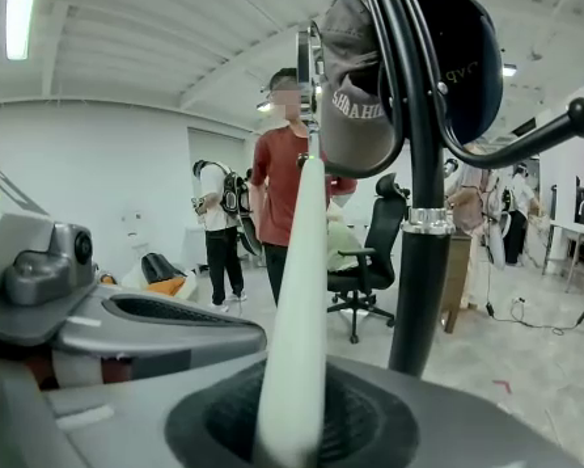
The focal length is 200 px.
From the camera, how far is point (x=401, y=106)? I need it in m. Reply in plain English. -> 0.17 metres, roughly.
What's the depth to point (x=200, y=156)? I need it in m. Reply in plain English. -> Roughly 3.33 metres.
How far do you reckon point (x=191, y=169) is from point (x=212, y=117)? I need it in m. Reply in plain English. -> 1.07 metres or so.
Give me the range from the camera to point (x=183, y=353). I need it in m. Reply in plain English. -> 0.07 metres or so.
